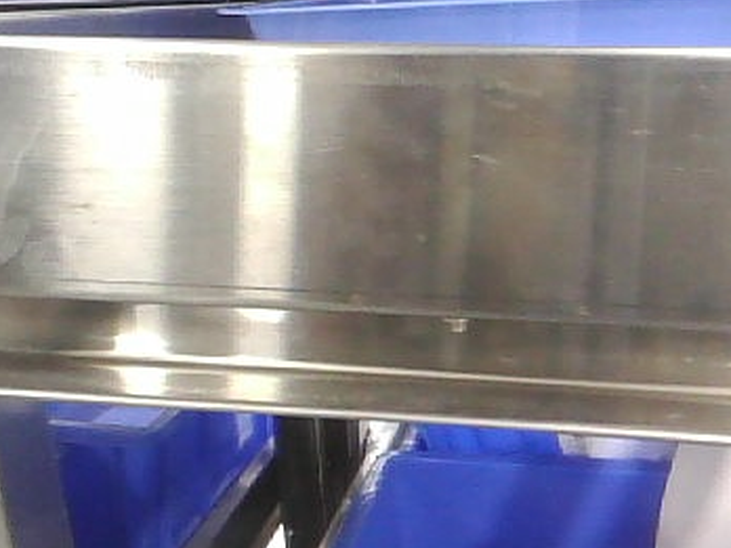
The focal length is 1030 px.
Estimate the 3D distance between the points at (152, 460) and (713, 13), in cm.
68.4
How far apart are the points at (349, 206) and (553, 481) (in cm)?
64.6
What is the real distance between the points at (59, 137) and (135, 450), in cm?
72.4
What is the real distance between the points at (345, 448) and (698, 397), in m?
1.033
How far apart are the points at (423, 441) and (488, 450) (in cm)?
6.1
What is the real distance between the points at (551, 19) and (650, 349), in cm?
24.4
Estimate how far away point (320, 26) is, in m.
0.505
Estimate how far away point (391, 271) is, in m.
0.267
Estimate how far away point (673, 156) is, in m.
0.248
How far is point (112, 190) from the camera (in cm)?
27.1
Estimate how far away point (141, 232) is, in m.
0.272
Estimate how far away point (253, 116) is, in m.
0.260
